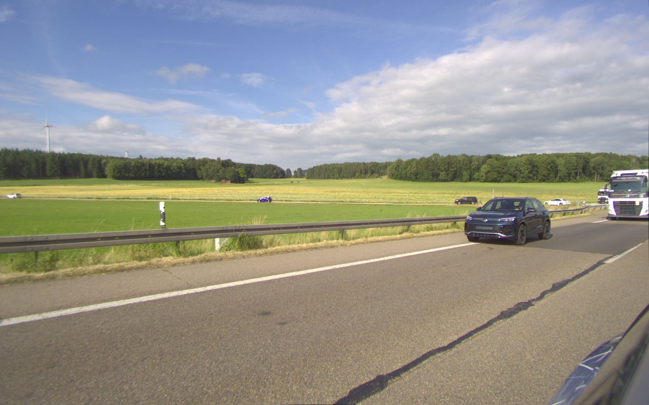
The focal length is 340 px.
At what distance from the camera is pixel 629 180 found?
1002 inches

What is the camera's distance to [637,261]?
8085 millimetres

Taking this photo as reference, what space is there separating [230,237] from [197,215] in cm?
4218

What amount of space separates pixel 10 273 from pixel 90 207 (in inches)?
2981

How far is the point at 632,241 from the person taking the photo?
11.9 metres

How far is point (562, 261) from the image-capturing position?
812 centimetres

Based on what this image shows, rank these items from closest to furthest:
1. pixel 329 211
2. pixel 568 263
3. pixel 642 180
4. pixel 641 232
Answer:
pixel 568 263, pixel 641 232, pixel 642 180, pixel 329 211

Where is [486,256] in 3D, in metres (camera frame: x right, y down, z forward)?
(4.43, 1.48, 8.93)

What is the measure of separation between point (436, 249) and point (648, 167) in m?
27.2

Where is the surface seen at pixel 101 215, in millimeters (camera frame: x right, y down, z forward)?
(-31596, 2320, 48511)

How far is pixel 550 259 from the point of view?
8439 mm

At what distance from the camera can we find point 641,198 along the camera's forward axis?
82.3 ft

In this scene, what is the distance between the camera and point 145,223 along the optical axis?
37757mm

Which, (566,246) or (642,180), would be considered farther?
(642,180)

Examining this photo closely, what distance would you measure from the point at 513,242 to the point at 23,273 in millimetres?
13398

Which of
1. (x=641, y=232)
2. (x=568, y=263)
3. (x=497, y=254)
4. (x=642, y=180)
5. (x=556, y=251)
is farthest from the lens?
(x=642, y=180)

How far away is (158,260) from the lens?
7.69m

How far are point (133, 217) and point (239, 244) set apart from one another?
4322 cm

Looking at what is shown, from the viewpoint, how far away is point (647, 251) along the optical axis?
32.1 feet

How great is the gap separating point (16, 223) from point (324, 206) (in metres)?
50.6

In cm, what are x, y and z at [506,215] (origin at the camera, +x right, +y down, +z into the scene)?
(627, 55, 1129)

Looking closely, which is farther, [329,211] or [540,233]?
[329,211]

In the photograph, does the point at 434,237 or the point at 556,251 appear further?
the point at 434,237
